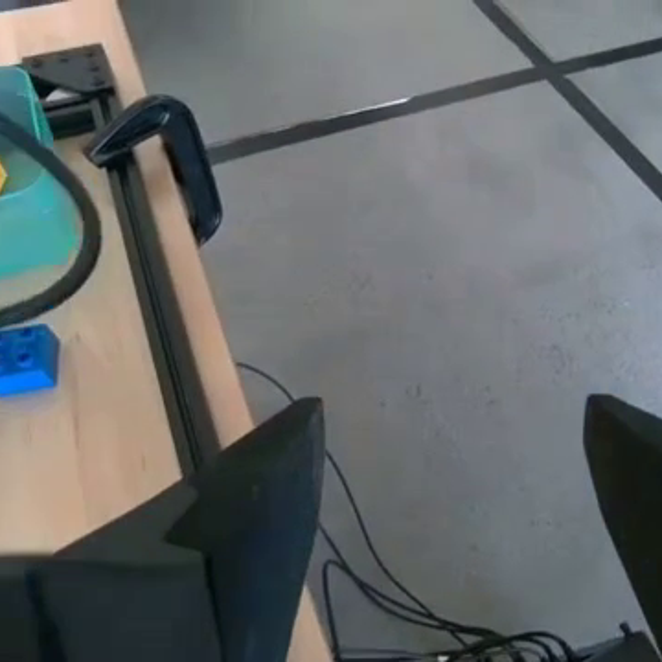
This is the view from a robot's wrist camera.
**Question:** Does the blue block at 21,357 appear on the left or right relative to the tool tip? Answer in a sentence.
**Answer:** Measured against the claw, the blue block at 21,357 lies left.

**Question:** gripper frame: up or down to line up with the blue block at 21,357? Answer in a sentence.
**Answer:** In the gripper's frame, pointing straight at the blue block at 21,357 requires the gripper to move down.

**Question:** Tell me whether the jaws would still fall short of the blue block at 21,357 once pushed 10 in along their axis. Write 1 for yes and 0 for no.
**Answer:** 0

